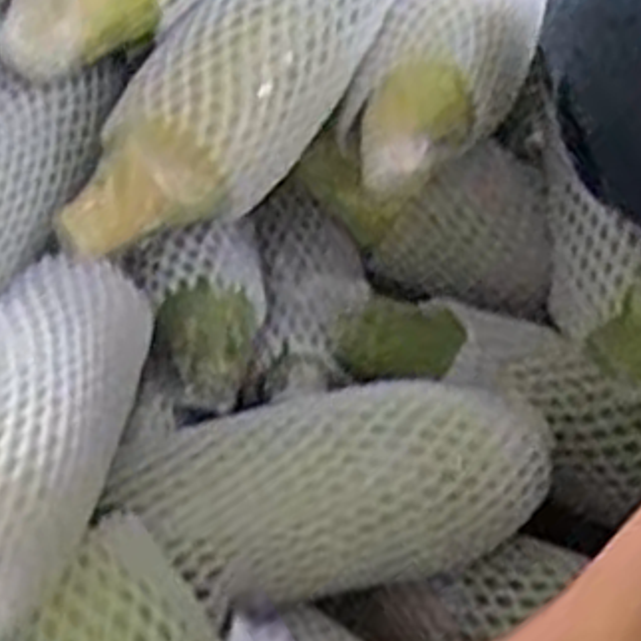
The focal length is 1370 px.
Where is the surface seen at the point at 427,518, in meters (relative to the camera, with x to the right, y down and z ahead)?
(0.039, 0.074, 0.516)

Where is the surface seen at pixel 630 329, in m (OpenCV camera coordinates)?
(0.127, 0.004, 0.578)

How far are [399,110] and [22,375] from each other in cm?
21.1

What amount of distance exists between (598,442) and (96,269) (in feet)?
0.737

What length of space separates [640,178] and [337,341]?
0.139m

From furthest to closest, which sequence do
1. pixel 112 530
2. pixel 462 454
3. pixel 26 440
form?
pixel 462 454 → pixel 112 530 → pixel 26 440

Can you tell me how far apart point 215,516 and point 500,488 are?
0.113 meters

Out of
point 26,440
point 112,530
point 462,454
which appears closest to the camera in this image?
point 26,440

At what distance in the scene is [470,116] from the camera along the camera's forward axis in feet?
1.896

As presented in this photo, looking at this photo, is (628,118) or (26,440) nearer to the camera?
(26,440)

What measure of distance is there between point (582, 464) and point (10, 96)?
28.5 cm

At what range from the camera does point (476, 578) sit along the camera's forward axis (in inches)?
21.83

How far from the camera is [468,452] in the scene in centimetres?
52.7

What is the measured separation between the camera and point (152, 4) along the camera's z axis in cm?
54.8

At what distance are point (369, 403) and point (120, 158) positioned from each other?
0.449 ft

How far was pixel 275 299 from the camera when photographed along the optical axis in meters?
0.591

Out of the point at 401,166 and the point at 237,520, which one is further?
the point at 401,166

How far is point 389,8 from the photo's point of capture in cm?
59.9

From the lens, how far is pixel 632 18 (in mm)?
534

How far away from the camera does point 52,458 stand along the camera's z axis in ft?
1.355

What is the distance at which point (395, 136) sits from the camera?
0.560m

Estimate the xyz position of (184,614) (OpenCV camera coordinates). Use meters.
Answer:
(-0.045, 0.097, 0.452)
